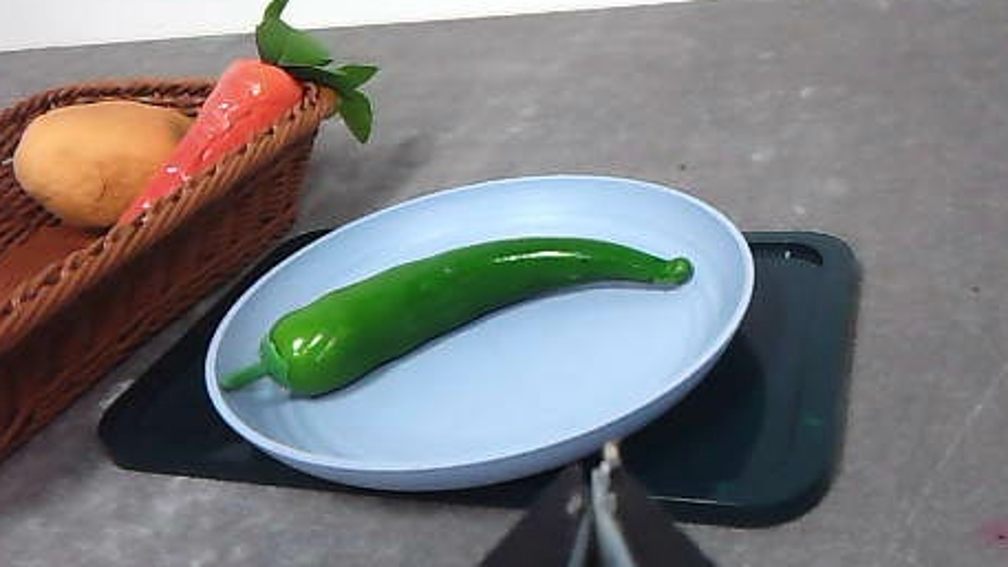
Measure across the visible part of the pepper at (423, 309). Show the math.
Actual size ≈ 14.6 cm
Endpoints: (253, 362), (627, 247)
Size in pixels = √((627 − 253)² + (362 − 247)²) = 391 px
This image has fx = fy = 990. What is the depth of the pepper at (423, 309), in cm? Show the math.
Distance = focal length × actual size / size in pixels = 990 × 14.6 / 391 = 37.0 cm
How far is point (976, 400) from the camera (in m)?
0.319
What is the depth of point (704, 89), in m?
0.577
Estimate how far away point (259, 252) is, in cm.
47.6
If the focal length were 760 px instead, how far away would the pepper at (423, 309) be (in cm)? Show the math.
Distance = focal length × actual size / size in pixels = 760 × 14.6 / 391 = 28.4 cm
